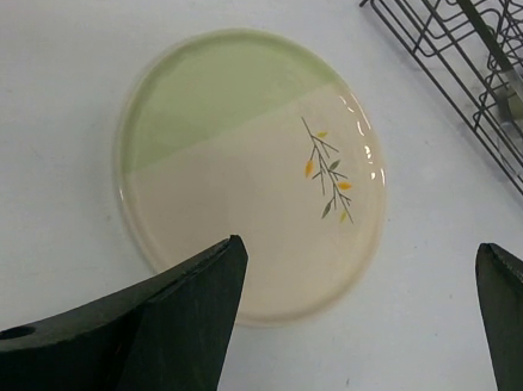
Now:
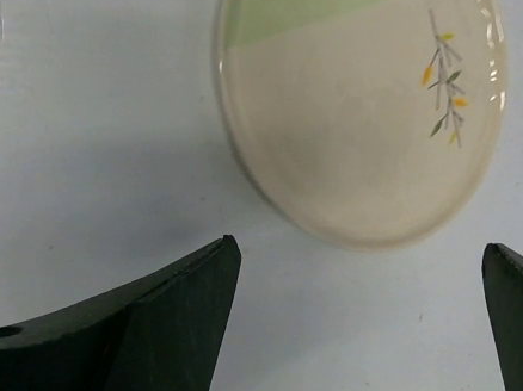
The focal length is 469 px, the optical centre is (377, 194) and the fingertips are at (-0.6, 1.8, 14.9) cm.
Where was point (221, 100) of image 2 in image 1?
[126, 219]
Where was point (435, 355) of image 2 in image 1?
out of view
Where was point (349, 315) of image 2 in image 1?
[274, 390]
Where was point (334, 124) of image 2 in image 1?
[233, 221]
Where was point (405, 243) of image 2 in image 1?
[316, 313]
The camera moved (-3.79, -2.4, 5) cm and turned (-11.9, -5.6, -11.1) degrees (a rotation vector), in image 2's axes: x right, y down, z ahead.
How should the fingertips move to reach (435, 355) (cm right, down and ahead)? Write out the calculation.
Match in image 1: out of view, so can't triangulate
Estimated depth ≈ 35.0 cm
Right of the camera = (x - centre x) * depth / focal length = (435 - 377) * 35.0 / 469 = 4.3 cm
Down from the camera = (y - centre y) * depth / focal length = (355 - 194) * 35.0 / 469 = 12.0 cm
From the fingertips = (right, down, depth) - fingertips = (4.3, 12.0, 35.0) - (-0.6, 1.8, 14.9) = (4.9, 10.2, 20.1) cm
Between the fingers? no
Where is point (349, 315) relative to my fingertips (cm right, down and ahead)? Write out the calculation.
Match in image 1: (274, 390)
Lens distortion: small
Without the rotation = (274, 390) rotated by (11.9, 5.6, 11.1) degrees = (302, 264)
Shift in y = 264 - 315 = -51 px
Pixels from centre = 264 - 194 = 70 px
Depth = (focal length * move down - pixels from centre * move ahead) / shift = (469 * (-2.4) - 70 * 5) / (-51) = (-1125.6 - 350) / (-51) = -1475.6 / (-51) = 28.9 cm
Right of the camera = (x - centre x) * depth / focal length = (349 - 377) * 28.9 / 469 = -1.7 cm
Down from the camera = (y - centre y) * depth / focal length = (315 - 194) * 28.9 / 469 = 7.5 cm
From the fingertips = (right, down, depth) - fingertips = (-1.7, 7.5, 28.9) - (-0.6, 1.8, 14.9) = (-1.1, 5.7, 14.0) cm
Between the fingers? no
